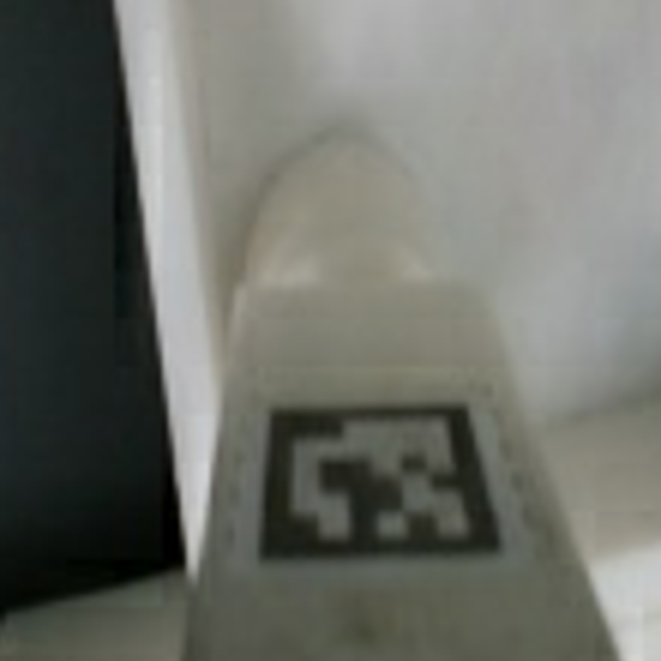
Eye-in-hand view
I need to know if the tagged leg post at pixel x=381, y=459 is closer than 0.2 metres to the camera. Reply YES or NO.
YES
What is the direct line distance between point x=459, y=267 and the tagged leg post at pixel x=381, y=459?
I'd say 0.075 metres.
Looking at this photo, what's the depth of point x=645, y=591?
The depth is 0.144 metres.
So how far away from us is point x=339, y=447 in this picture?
Maybe 0.086 metres.
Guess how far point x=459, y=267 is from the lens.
It's roughly 0.157 metres from the lens.
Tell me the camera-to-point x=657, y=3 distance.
0.149 metres from the camera.
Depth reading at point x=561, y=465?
0.158 metres, roughly.
